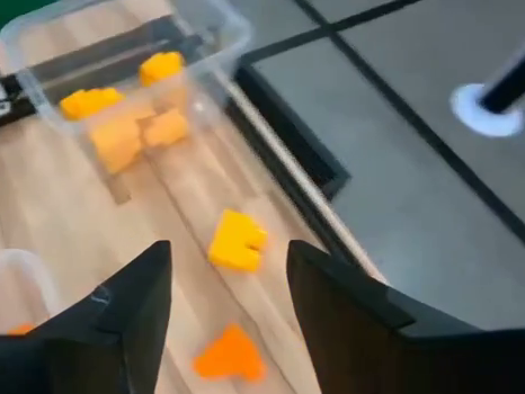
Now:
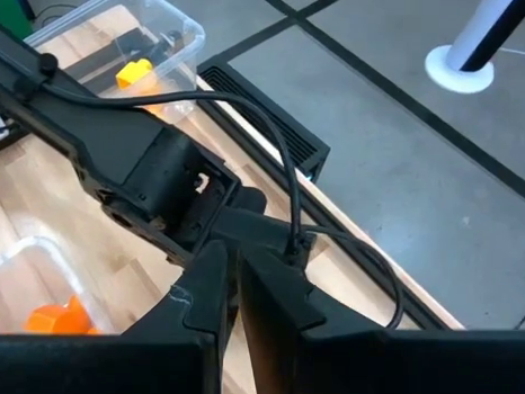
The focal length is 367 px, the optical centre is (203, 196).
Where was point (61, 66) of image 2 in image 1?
[78, 44]
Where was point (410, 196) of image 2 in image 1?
[419, 235]
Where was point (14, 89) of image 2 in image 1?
moved
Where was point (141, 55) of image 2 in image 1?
[170, 47]
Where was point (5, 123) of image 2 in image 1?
[7, 97]
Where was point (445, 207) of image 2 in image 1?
[453, 252]
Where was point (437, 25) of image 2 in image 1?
[472, 62]
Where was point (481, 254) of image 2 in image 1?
[483, 307]
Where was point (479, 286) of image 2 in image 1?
hidden
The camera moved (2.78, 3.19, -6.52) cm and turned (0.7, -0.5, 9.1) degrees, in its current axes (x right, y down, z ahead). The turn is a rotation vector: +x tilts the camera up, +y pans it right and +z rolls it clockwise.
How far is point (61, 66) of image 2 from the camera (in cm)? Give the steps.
Match in image 1: (78, 44)
Lens distortion: small
Corrected for the turn = (78, 44) rotated by (-0.7, 0.5, -9.1) degrees = (60, 71)
Shift in y = 71 - 66 = 5 px, too small to triangulate
Depth by eye: about 66.7 cm
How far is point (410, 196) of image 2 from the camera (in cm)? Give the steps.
Match in image 1: (419, 235)
Lens distortion: small
Corrected for the turn = (419, 235) rotated by (-0.7, 0.5, -9.1) degrees = (427, 205)
Shift in x = 427 - 410 = 17 px
Pixels from centre = 427 - 203 = 224 px
Depth = (focal length * move right - pixels from centre * move ahead) / shift = (367 * 2.78 - 224 * (-6.52)) / 17 = (1020.26 - (-1460.48)) / 17 = 2480.74 / 17 = 145.9 cm
